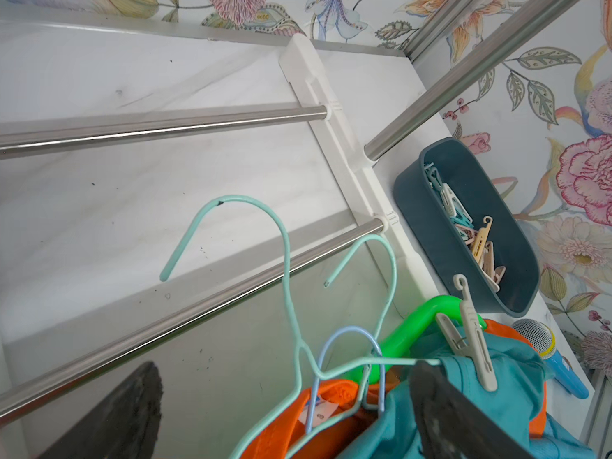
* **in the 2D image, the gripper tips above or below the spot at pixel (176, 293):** below
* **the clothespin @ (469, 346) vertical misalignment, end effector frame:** down by 8.2cm
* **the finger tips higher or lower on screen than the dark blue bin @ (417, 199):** lower
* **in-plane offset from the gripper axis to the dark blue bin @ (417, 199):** right by 18.2cm / down by 5.9cm
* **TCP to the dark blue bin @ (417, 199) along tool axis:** 29.2cm
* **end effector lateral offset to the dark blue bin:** right by 18.2cm
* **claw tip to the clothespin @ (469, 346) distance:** 17.8cm
